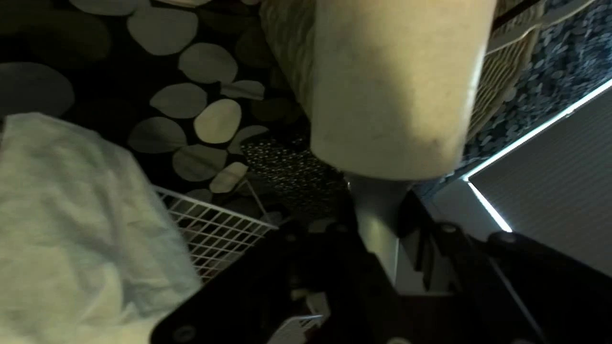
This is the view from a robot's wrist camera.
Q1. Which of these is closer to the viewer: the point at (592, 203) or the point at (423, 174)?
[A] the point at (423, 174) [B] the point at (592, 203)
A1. [A]

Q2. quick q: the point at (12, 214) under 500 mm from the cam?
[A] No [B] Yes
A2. [B]

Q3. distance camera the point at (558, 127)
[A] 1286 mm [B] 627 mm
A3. [A]

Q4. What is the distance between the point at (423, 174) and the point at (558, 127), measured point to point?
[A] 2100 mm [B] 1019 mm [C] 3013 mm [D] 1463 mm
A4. [D]

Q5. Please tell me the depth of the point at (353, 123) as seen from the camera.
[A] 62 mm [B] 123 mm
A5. [B]

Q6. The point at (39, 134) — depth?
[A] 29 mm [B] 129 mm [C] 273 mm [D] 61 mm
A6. [C]

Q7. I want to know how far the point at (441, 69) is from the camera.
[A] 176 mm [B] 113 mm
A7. [B]

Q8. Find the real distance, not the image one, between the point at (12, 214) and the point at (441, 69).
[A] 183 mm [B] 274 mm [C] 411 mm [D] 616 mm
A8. [B]

